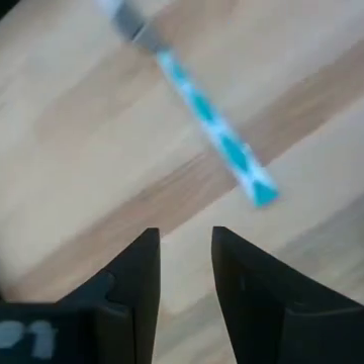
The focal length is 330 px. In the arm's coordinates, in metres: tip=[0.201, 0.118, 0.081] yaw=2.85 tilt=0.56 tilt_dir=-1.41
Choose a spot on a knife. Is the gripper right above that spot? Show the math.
Knife: pixel (197, 105)
Spot straight below the gripper: (218, 238)
Error right in the image ≈ -0.010 m
Error up in the image ≈ 0.085 m
Image right, in the arm's axes = (cos(yaw), sin(yaw)) = (cos(2.85), sin(2.85)) = (-0.958, 0.287)
Image up, in the arm's axes = (-sin(yaw), cos(yaw)) = (-0.287, -0.958)
Move = error right × image right + error up × image up = -0.010 × (-0.958, 0.287) + 0.085 × (-0.287, -0.958) = (-0.015, -0.084) m
Goal = tip + move = (0.201, 0.118) + (-0.015, -0.084) = (0.186, 0.034) m
Distance to move = √((-0.015)² + (-0.084)²) = 0.085 m
Lined up (within 0.02 m)? 0.085 ≥ 0.02, so no
